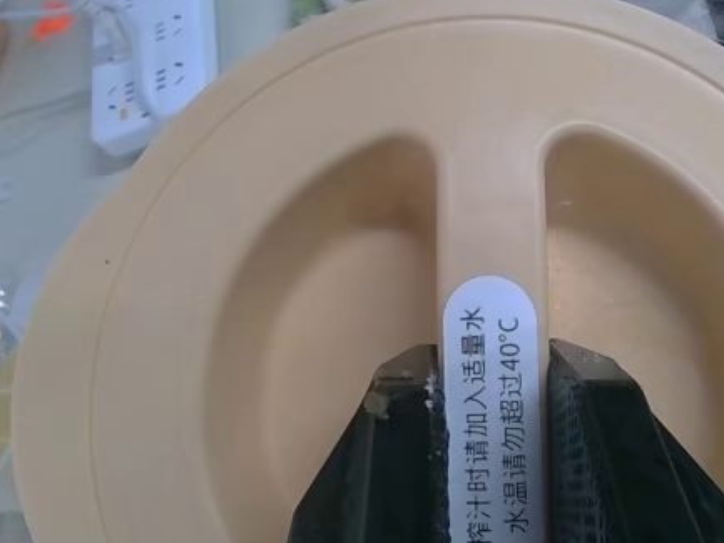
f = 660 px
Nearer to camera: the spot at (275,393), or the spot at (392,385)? spot at (392,385)
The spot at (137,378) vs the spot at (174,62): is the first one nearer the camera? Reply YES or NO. YES.
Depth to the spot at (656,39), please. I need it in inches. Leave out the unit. 4.3
